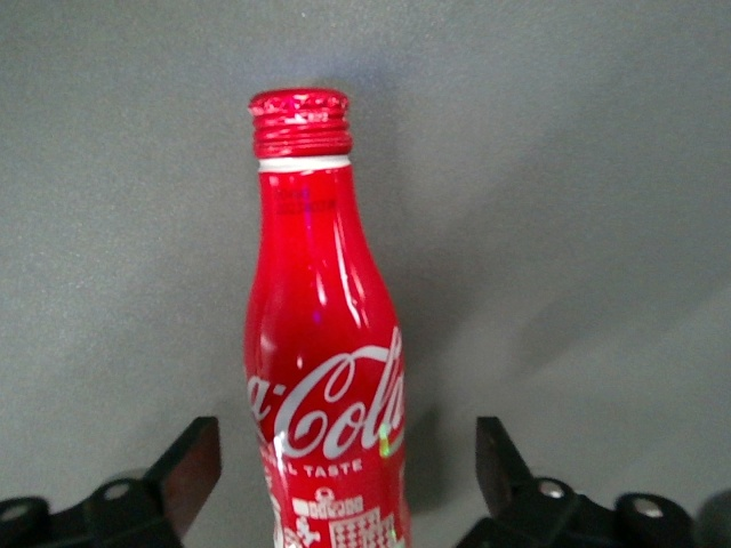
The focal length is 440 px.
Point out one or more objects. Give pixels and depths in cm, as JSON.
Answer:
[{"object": "coke bottle", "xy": [326, 343], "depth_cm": 11.7}]

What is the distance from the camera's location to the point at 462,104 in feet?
0.495

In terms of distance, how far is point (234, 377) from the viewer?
6.78 inches

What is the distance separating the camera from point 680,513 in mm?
87

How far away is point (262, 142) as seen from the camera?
0.120m

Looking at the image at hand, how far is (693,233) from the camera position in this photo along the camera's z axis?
0.169 metres

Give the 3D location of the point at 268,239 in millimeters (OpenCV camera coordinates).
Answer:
(-28, -10, 123)

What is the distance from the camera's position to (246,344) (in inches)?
5.13

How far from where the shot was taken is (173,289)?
0.530 feet

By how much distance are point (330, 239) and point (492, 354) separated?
0.093m

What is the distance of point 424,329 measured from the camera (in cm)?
17.2

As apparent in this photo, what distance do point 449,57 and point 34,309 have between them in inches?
6.82

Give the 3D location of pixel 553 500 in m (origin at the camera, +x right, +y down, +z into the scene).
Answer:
(0.038, 0.047, 0.091)

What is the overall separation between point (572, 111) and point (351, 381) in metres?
0.121

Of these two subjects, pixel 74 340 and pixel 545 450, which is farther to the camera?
pixel 545 450

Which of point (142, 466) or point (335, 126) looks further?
point (142, 466)

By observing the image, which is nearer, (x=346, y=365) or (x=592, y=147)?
(x=346, y=365)

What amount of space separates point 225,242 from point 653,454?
20.5 cm
